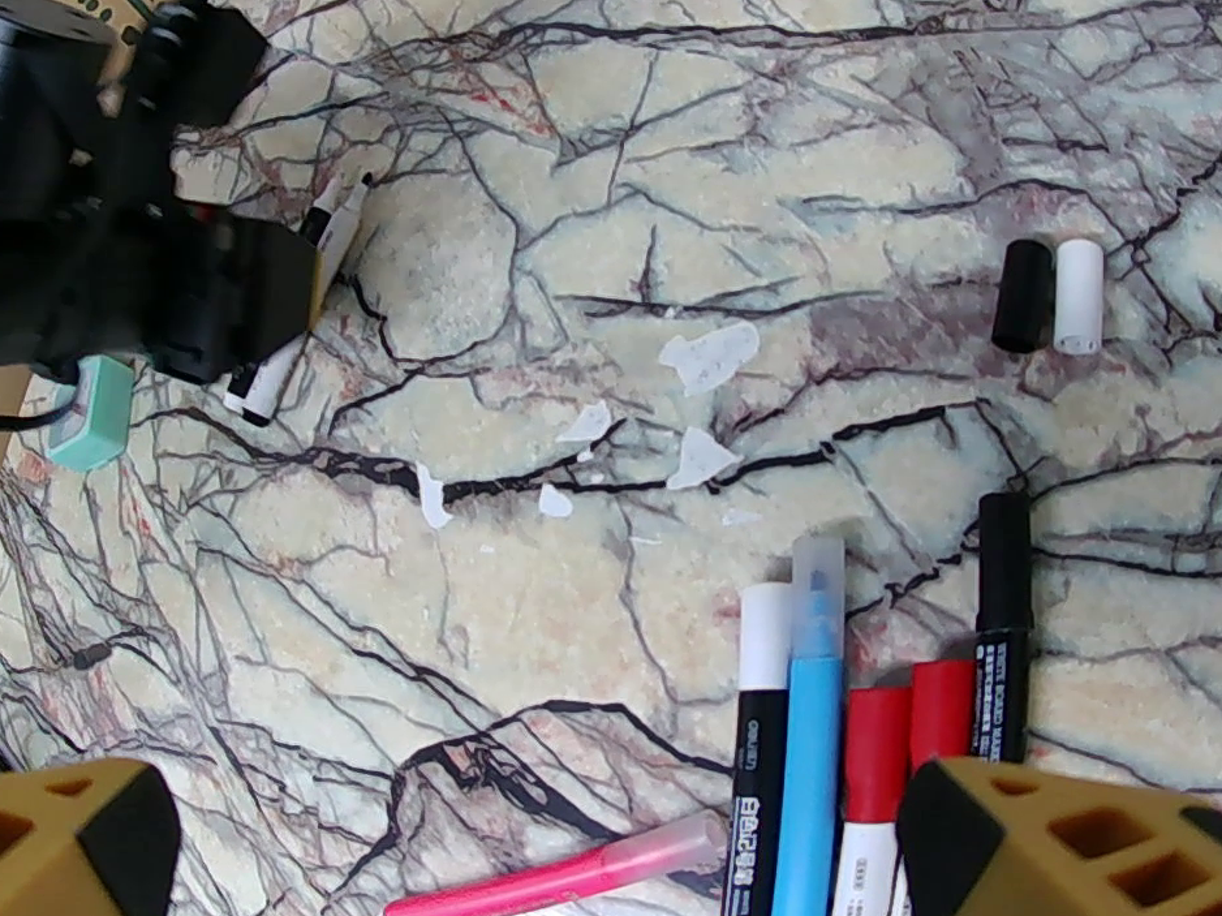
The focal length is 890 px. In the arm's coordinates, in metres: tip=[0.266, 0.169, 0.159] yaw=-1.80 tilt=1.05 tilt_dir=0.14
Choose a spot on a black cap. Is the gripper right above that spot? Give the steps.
Black cap: at (1029, 267)
Where the gripper would land: (860, 730)
Error right in the picture ~ 0.067 m
Error up in the picture ~ 0.120 m
Picture right, in the arm's axes = (cos(yaw), sin(yaw)) = (cos(-1.80), sin(-1.80)) = (-0.227, -0.974)
Picture up, in the arm's axes = (-sin(yaw), cos(yaw)) = (0.974, -0.227)
Move = error right * picture right + error up * picture up = 0.067 * (-0.227, -0.974) + 0.120 * (0.974, -0.227) = (0.102, -0.092) m
New position = tip + move = (0.266, 0.169) + (0.102, -0.092) = (0.368, 0.077) m
Distance to move = sqrt(0.102**2 + (-0.092)**2) = 0.137 m
Lined up (within 0.02 m)? 0.137 >= 0.02, so no
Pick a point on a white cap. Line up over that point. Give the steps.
White cap: at (764, 605)
Where the gripper would land: (860, 730)
Error right in the picture ~ -0.027 m
Error up in the picture ~ 0.040 m
Picture right, in the arm's axes = (cos(yaw), sin(yaw)) = (cos(-1.80), sin(-1.80)) = (-0.227, -0.974)
Picture up, in the arm's axes = (-sin(yaw), cos(yaw)) = (0.974, -0.227)
Move = error right * picture right + error up * picture up = -0.027 * (-0.227, -0.974) + 0.040 * (0.974, -0.227) = (0.045, 0.017) m
New position = tip + move = (0.266, 0.169) + (0.045, 0.017) = (0.311, 0.186) m
Distance to move = sqrt(0.045**2 + 0.017**2) = 0.048 m
Lined up before moving (within 0.02 m)? 0.048 >= 0.02, so no
